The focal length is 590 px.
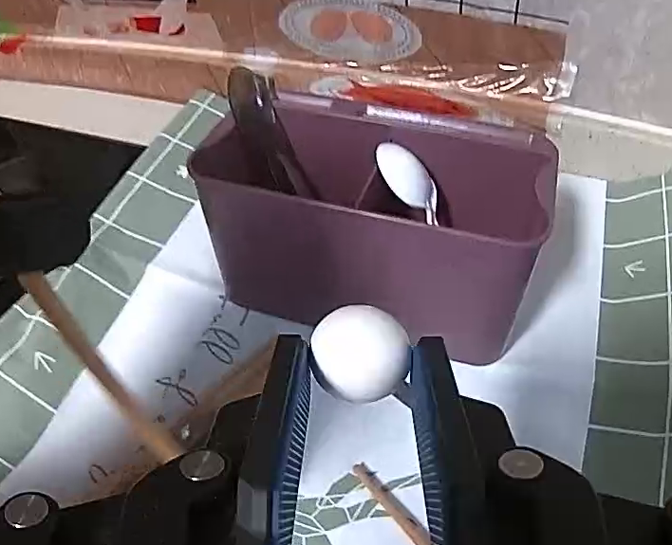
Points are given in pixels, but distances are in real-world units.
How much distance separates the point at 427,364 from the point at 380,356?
0.41 inches

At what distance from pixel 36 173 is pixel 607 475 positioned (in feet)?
1.470

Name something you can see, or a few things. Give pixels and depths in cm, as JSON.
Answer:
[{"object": "green checked mat", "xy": [656, 308], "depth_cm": 33.4}, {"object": "white spoon-like utensil", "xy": [359, 353], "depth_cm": 11.7}]

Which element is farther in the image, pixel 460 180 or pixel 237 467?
pixel 460 180

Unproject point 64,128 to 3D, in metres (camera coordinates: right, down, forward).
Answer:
(-0.269, -0.135, 0.518)

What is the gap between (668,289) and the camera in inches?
13.25

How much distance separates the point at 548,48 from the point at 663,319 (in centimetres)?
20.6

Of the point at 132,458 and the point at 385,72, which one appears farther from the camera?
the point at 385,72

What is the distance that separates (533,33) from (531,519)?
0.381 m

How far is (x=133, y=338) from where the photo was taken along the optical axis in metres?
0.359

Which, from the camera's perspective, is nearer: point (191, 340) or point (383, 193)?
point (383, 193)

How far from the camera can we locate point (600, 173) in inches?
16.66

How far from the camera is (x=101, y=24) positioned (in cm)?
50.5

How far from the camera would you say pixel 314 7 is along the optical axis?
1.379ft

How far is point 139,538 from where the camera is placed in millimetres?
68

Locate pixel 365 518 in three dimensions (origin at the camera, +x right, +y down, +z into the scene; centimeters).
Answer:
(1.4, 12.8, 28.3)

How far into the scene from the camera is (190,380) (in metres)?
0.340

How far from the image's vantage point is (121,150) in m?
0.479
